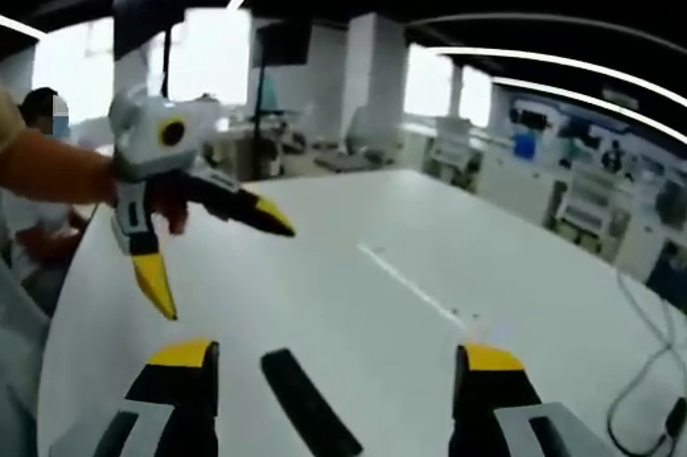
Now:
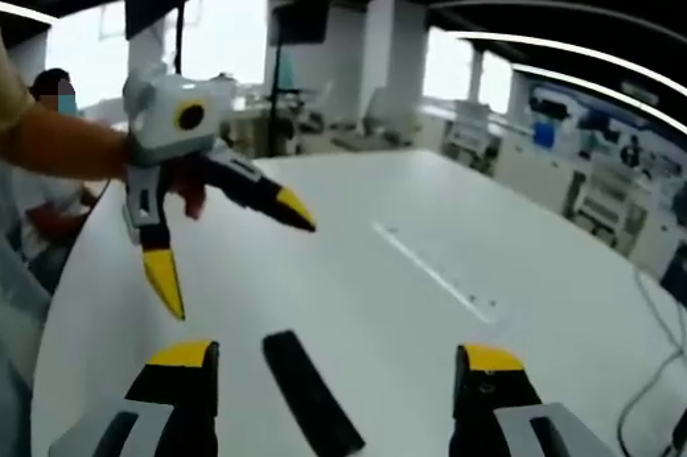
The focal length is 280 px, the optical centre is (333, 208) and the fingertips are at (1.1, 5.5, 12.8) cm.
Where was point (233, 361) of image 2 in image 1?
[232, 376]
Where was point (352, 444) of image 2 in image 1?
[350, 450]
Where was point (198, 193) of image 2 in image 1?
[181, 210]
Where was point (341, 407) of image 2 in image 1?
[338, 416]
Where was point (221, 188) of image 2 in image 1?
[202, 203]
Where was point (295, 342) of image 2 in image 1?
[291, 360]
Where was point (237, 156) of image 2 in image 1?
[217, 172]
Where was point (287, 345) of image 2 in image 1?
[284, 363]
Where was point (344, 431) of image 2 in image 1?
[342, 438]
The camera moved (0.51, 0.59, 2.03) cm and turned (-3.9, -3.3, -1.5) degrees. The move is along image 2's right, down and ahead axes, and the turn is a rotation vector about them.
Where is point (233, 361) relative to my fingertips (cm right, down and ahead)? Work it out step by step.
Match in image 1: (232, 376)
Lens distortion: too large to triangulate
Estimated depth ≈ 24.5 cm
Right of the camera ≈ -10.4 cm
Down from the camera ≈ 15.8 cm
From the fingertips = (right, down, depth) - fingertips = (-10.4, 15.8, 24.5) - (1.1, 5.5, 12.8) = (-11.5, 10.3, 11.7) cm
If I closed now, would that point be between the fingertips? no
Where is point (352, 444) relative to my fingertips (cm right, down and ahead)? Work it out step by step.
Match in image 1: (350, 450)
Lens distortion: too large to triangulate
Estimated depth ≈ 17.0 cm
Right of the camera ≈ 1.5 cm
Down from the camera ≈ 19.5 cm
From the fingertips = (right, down, depth) - fingertips = (1.5, 19.5, 17.0) - (1.1, 5.5, 12.8) = (0.4, 14.0, 4.2) cm
If I closed now, would that point be between the fingertips? no
